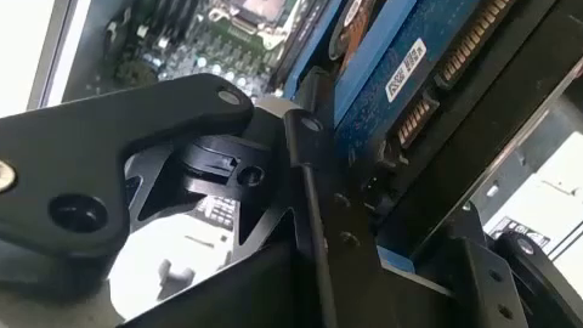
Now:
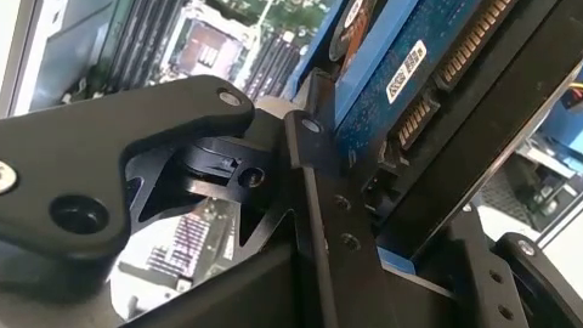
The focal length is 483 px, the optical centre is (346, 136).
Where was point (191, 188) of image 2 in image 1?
on the gripper
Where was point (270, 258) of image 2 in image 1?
on the gripper
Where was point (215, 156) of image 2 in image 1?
moved
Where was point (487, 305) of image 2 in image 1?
on the gripper
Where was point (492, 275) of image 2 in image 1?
on the gripper
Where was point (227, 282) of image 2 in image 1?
on the gripper
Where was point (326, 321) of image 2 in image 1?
on the gripper
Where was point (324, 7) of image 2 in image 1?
out of view
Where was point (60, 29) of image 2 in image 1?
out of view
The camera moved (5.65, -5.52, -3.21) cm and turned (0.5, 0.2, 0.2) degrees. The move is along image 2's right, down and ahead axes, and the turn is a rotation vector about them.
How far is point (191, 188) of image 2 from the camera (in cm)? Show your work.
Match in image 1: it moves with the camera, so can't triangulate
Estimated depth ≈ 10.5 cm
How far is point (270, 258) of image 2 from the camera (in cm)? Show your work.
Match in image 1: it moves with the camera, so can't triangulate
Estimated depth ≈ 8.3 cm
